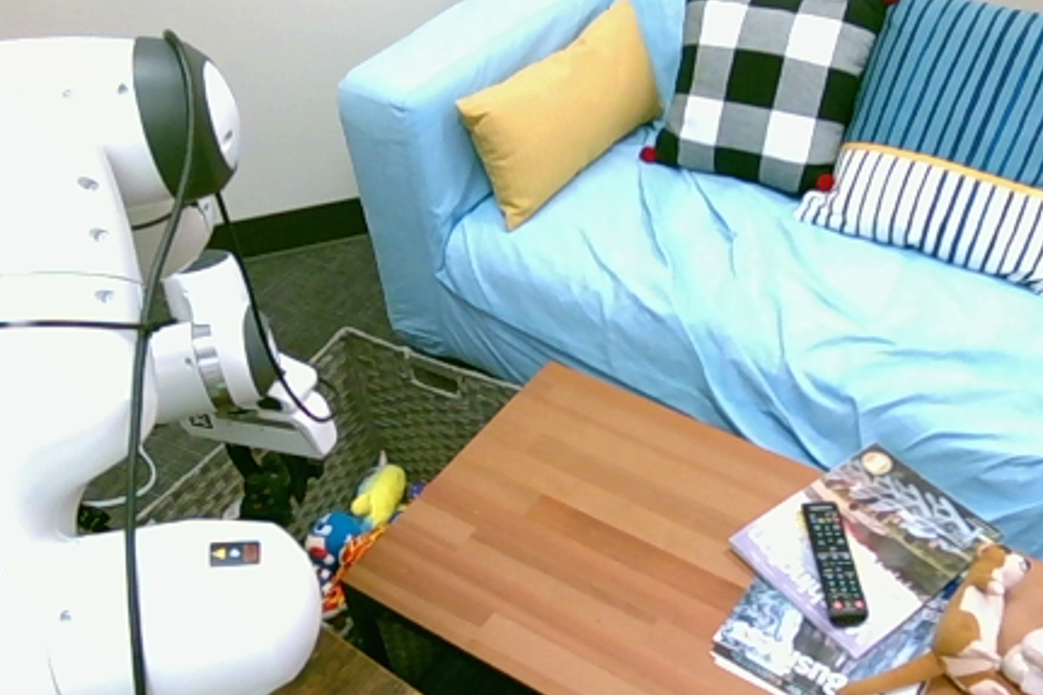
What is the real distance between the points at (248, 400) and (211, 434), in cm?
22.1
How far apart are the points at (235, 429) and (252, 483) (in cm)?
10.2
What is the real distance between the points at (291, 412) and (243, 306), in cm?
14.1
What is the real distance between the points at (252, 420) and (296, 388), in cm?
8.5
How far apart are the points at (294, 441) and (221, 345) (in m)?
0.204
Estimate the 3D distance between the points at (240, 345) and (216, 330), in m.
0.030
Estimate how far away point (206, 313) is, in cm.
101.0
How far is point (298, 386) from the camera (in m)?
1.130
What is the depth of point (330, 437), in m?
1.178
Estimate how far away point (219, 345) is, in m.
0.992
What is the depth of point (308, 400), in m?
1.149
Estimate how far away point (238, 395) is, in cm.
100.7
